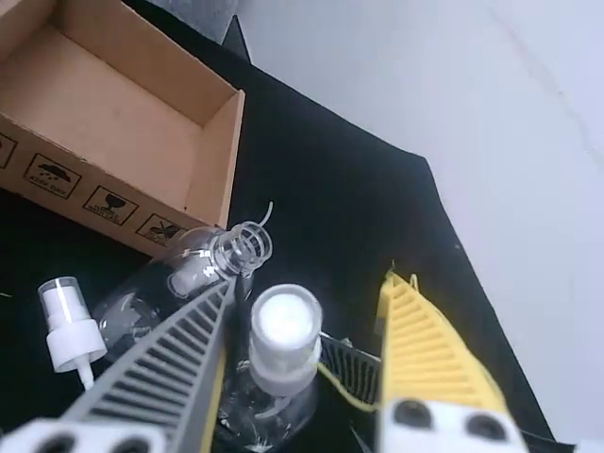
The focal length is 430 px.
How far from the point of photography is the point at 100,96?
0.32m

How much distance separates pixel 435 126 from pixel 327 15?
1.349ft

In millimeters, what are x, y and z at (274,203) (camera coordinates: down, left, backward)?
(-18, 16, -416)

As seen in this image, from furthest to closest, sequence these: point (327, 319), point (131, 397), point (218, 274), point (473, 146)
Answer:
point (473, 146) → point (327, 319) → point (218, 274) → point (131, 397)

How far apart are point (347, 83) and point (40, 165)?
0.82m

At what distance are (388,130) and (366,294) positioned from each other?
0.51m

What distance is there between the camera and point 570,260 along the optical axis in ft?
2.05

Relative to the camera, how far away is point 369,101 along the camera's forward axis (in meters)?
0.90

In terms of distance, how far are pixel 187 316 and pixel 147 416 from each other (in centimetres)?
2.8

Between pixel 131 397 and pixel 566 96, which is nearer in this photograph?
pixel 131 397

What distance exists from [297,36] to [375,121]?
0.36m

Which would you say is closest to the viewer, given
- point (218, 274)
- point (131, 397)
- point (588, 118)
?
point (131, 397)

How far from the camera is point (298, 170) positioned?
484 mm

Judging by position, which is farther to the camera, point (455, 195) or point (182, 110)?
point (455, 195)

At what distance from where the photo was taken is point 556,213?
25.15 inches

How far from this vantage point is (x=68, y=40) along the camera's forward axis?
0.33 meters

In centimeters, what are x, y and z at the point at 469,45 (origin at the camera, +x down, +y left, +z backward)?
(-30.4, -30.8, -74.1)

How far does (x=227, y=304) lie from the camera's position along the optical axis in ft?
0.35

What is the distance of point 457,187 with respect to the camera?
753 mm

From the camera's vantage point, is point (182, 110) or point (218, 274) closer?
point (218, 274)

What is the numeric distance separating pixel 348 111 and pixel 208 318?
89.0 cm

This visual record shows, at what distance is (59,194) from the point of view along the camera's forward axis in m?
0.24

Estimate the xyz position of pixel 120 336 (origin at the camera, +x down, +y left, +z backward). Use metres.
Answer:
(0.060, 0.089, -0.226)
